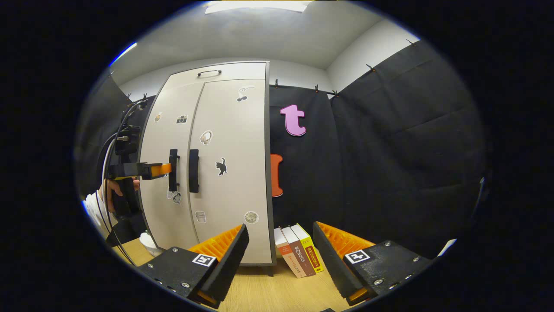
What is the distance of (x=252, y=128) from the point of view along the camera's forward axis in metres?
0.45

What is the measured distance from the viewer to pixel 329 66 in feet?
5.83

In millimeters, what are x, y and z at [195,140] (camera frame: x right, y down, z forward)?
(-283, -73, 412)

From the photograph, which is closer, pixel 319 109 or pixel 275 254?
pixel 275 254

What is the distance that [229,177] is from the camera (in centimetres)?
41.2

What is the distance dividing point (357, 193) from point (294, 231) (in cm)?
58.9

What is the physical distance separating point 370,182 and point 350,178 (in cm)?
17.8

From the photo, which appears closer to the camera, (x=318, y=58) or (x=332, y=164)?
(x=332, y=164)

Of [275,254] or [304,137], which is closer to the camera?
[275,254]

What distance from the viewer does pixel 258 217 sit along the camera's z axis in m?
0.41

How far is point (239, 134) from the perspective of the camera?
0.44 meters

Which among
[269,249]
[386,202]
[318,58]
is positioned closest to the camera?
[269,249]

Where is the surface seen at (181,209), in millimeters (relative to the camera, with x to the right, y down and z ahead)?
(-334, 194, 363)

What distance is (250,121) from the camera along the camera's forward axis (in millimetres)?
454

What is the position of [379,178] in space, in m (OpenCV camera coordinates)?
(0.628, 0.133, 0.685)

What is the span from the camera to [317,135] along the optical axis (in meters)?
1.03

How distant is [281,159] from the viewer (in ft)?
3.21

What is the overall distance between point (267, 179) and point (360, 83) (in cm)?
109.3

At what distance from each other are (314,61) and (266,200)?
2.49 metres

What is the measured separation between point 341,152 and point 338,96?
0.62m

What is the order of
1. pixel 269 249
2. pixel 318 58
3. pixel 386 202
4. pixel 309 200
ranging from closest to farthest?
pixel 269 249 → pixel 386 202 → pixel 309 200 → pixel 318 58

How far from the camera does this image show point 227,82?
0.48m

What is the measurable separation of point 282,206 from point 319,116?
0.85 metres
